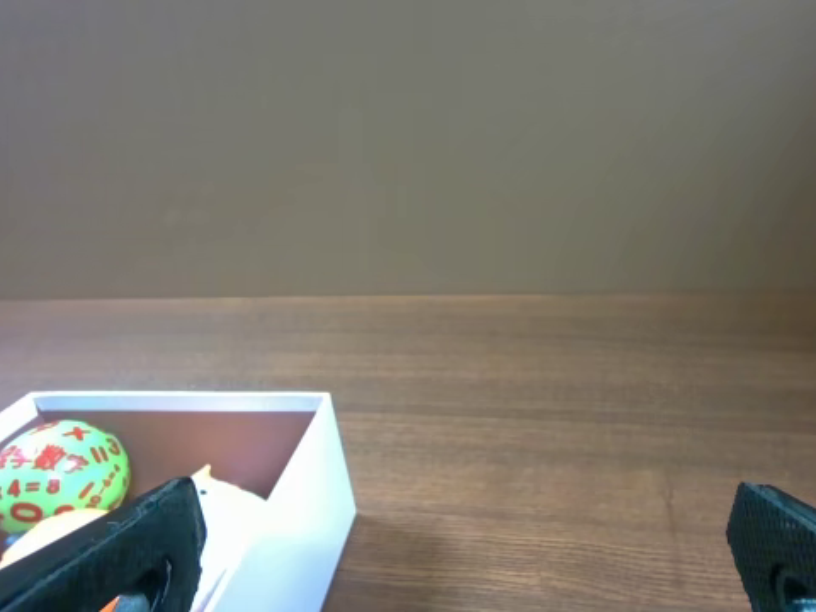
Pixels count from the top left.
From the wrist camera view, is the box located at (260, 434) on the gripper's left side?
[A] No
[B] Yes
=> B
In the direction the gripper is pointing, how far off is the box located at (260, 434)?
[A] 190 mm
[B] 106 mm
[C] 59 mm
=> A
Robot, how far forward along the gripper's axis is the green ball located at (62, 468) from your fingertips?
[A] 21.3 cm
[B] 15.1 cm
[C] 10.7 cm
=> B
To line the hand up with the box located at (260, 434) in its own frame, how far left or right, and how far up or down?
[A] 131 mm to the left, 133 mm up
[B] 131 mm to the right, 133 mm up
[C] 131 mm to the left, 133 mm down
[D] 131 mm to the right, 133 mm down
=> C
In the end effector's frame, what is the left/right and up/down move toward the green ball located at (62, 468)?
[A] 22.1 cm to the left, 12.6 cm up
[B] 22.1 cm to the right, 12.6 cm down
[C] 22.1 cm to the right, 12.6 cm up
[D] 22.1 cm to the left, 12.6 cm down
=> D
